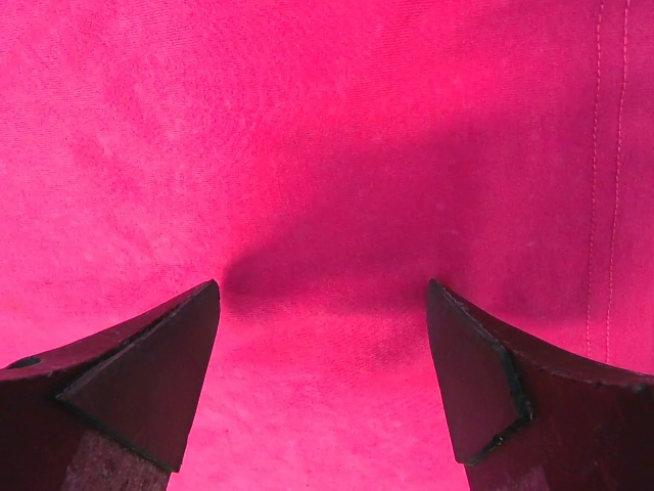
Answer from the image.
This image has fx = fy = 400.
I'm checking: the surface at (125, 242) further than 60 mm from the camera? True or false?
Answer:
true
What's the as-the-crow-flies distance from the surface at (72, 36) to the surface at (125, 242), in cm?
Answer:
7.1 cm
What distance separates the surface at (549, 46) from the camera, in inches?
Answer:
4.4 in
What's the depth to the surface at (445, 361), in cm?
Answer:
12.2 cm
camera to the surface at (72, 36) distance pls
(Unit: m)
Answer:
0.127 m
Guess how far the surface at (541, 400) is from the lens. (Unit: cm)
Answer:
6.5 cm
